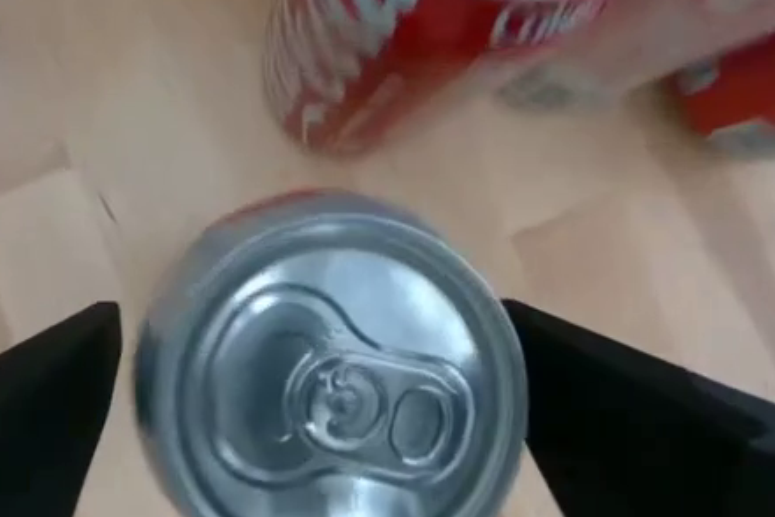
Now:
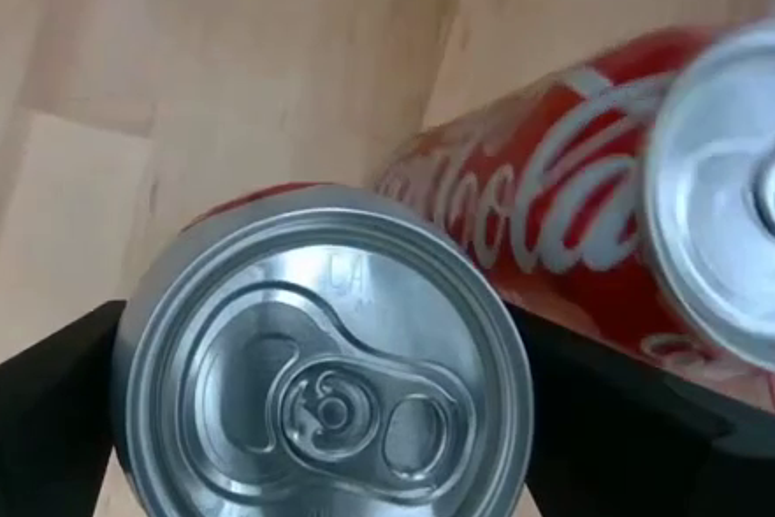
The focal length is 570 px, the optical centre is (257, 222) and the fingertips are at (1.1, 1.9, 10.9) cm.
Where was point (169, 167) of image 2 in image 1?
[104, 178]
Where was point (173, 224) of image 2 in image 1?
[143, 227]
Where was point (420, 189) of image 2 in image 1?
[282, 53]
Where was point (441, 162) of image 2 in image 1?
[280, 20]
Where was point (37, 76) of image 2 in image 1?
out of view
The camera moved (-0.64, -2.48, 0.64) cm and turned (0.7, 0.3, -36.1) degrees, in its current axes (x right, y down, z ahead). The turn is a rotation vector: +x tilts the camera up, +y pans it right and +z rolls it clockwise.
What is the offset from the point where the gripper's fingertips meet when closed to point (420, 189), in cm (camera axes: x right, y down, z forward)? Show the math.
Match in image 1: (282, 53)
Lens distortion: small
Corrected for the turn = (282, 53) rotated by (-0.7, -0.3, 36.1) degrees = (371, 106)
Disparity in y = 106 - 189 = -83 px
Pixels from centre = 106 - 222 = -116 px
Depth = (focal length * move down - pixels from centre * move ahead) / disparity = (570 * (-2.48) - (-116) * 0.64) / (-83) = (-1413.6 - (-74.24)) / (-83) = -1339.36 / (-83) = 16.1 cm
Right of the camera = (x - centre x) * depth / focal length = (420 - 257) * 16.1 / 570 = 4.6 cm
Down from the camera = (y - centre y) * depth / focal length = (189 - 222) * 16.1 / 570 = -0.9 cm
From the fingertips = (right, down, depth) - fingertips = (4.6, -0.9, 16.1) - (1.1, 1.9, 10.9) = (3.5, -2.8, 5.2) cm
Between the fingers? no
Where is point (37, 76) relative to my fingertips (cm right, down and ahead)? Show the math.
Match in image 1: out of view, so can't triangulate
Estimated depth ≈ 18.9 cm
Right of the camera = (x - centre x) * depth / focal length = (37 - 257) * 18.9 / 570 = -7.3 cm
Down from the camera = (y - centre y) * depth / focal length = (76 - 222) * 18.9 / 570 = -4.8 cm
From the fingertips = (right, down, depth) - fingertips = (-7.3, -4.8, 18.9) - (1.1, 1.9, 10.9) = (-8.4, -6.7, 8.0) cm
Between the fingers? no
